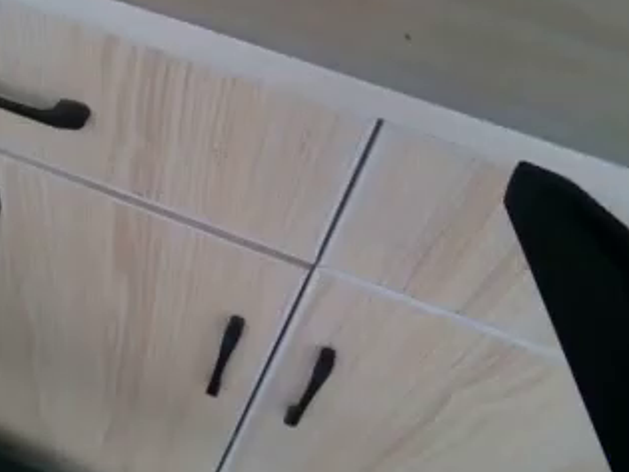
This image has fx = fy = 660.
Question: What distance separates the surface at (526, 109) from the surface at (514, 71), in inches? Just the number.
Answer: 1.0

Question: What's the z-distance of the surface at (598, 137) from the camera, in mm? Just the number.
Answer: 316

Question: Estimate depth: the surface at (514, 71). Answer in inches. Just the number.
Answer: 12.9

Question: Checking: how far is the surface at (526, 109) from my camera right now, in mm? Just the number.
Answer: 315

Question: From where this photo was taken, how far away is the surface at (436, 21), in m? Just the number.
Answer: 0.336

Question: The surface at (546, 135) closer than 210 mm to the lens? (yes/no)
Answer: no

